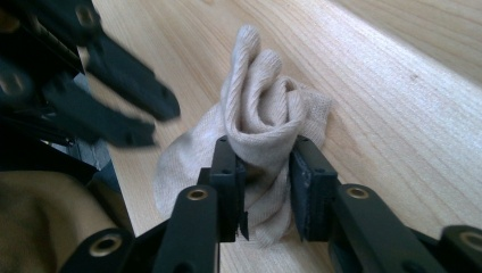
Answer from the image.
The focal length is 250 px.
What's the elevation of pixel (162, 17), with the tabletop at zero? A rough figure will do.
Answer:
Its height is 0 centimetres.
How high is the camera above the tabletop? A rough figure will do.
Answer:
The camera is at 11 centimetres.
